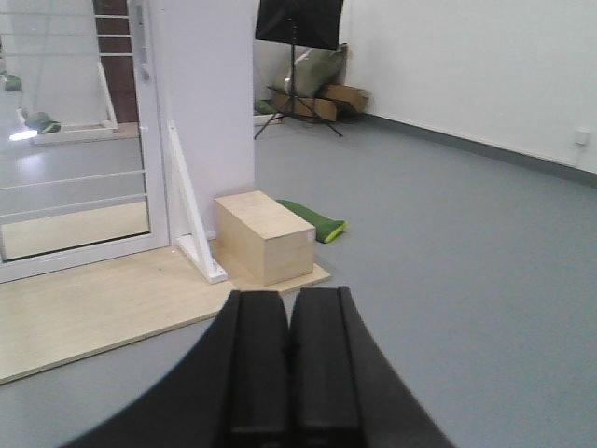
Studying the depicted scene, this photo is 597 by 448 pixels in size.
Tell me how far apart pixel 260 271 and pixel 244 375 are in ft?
5.45

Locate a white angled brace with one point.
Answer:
(191, 215)

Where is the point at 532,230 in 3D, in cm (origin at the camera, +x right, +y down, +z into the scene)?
(124.0, 11.9, 233.4)

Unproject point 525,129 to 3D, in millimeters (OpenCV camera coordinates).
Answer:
(1698, -547, 3279)

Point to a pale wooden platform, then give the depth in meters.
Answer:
[85, 309], 1.606 meters

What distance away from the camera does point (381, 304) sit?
1692mm

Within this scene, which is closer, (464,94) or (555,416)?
(555,416)

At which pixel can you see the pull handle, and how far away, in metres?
[143, 48], 1.775 metres

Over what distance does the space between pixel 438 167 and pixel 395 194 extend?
2.345 ft

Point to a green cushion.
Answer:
[312, 219]

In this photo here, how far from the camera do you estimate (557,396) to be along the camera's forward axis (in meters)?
1.30

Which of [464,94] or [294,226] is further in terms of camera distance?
[464,94]

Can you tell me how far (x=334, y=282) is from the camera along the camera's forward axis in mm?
1816

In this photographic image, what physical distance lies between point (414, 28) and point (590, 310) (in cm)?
288.4

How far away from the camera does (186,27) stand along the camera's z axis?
1791 millimetres

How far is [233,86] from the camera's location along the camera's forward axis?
1962 millimetres

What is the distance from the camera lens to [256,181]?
2.92 metres

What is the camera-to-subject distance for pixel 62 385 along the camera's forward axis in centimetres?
129.8

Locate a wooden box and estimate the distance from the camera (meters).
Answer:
(266, 234), 1.705 meters

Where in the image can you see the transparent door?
(76, 159)

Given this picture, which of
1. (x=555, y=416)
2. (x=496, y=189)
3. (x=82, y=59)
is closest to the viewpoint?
(x=555, y=416)

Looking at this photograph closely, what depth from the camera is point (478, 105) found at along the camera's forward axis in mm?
3548

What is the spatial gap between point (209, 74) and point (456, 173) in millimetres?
1985
